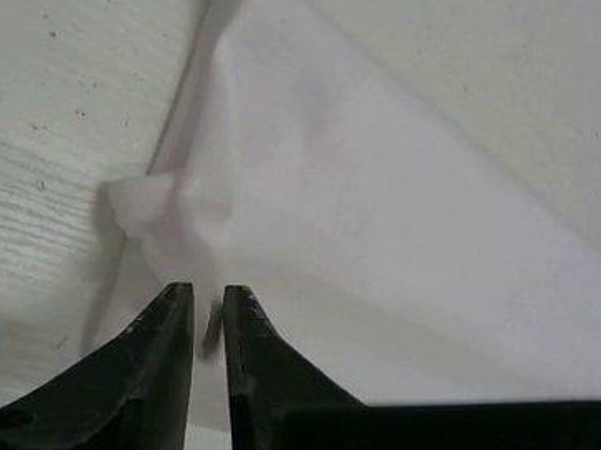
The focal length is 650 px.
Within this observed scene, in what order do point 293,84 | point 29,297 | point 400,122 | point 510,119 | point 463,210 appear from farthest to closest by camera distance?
point 510,119, point 463,210, point 400,122, point 293,84, point 29,297

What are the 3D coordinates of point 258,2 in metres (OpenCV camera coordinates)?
(-0.015, -0.079, 0.232)

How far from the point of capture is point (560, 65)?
0.432m

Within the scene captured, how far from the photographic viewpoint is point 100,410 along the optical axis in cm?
7.5

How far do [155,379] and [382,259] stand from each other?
17.5 centimetres

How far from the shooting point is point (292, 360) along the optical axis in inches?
3.80

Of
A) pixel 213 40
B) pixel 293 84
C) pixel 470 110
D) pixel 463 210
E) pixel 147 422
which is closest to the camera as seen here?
pixel 147 422

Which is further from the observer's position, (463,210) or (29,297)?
(463,210)

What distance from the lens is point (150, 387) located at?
86mm

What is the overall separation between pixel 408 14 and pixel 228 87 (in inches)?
5.31

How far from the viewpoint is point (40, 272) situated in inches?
6.99

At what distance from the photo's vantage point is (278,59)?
0.238 metres

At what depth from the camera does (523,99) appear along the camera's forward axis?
0.393 metres

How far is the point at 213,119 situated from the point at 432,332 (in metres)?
0.128

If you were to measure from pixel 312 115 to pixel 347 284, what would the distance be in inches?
2.51

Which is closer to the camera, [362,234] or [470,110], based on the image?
[362,234]

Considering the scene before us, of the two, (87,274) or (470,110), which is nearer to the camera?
(87,274)

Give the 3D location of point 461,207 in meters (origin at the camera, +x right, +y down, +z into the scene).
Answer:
(0.073, -0.008, 0.305)

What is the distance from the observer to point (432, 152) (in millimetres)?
299

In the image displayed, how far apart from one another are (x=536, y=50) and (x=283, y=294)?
0.272 meters

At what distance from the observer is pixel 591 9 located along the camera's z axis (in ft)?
1.573

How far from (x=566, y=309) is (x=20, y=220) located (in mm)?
282

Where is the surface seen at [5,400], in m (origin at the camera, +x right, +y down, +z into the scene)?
(-0.080, 0.048, 0.167)
